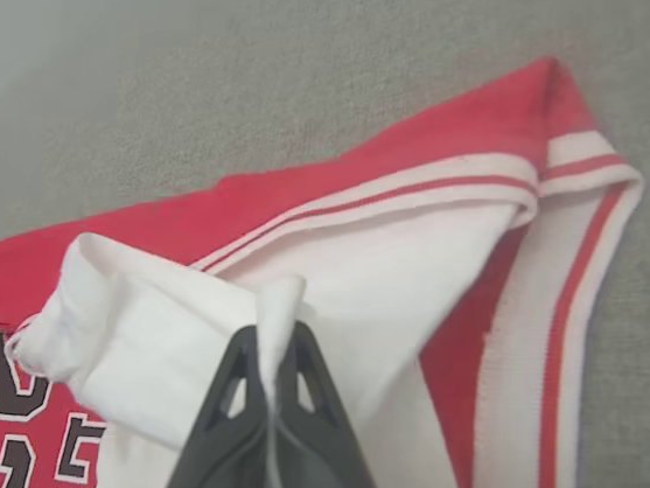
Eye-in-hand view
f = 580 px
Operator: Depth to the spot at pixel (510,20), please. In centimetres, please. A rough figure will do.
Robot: 20
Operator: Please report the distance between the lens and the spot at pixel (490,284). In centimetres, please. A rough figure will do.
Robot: 15
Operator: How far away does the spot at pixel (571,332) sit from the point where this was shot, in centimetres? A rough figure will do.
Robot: 14
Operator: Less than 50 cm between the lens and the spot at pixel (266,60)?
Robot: yes
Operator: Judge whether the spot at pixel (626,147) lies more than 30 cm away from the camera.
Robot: no
